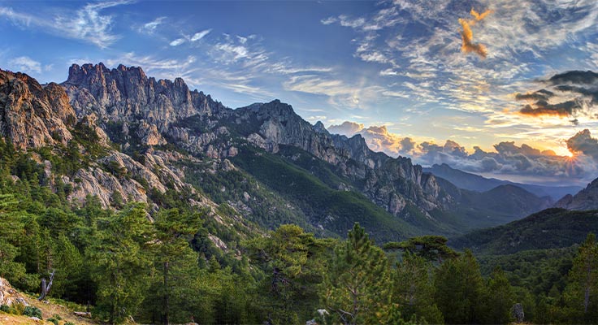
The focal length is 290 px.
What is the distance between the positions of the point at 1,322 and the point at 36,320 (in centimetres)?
341

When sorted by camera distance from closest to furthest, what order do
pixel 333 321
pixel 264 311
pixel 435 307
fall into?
1. pixel 333 321
2. pixel 435 307
3. pixel 264 311

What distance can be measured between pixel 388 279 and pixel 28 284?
39.1m

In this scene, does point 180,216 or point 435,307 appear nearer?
point 435,307

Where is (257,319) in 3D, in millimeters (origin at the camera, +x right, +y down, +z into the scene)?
(-5948, 22792, 41562)

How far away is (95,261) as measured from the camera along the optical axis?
2725 centimetres

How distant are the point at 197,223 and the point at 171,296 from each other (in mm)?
8685

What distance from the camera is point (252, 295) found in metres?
36.6

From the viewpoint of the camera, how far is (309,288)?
104ft

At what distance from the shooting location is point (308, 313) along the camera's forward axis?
106ft

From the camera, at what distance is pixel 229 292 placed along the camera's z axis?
44.4 meters

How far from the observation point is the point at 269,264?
3169 cm

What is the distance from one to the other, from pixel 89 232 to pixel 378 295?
32.2m

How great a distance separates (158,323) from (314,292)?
2099 cm

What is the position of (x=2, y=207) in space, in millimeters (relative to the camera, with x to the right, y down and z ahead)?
(-34024, 5181, 32938)

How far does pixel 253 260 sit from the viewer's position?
3338 cm

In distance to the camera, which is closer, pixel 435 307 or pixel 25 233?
pixel 435 307

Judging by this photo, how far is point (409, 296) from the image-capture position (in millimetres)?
35438

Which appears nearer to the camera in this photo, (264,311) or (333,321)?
(333,321)

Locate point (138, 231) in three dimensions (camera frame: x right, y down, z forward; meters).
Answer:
(-16.30, 6.97, 29.12)

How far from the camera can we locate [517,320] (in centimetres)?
4025

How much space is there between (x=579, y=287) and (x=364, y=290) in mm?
33863

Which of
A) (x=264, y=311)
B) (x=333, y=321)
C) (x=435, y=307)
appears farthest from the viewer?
(x=264, y=311)
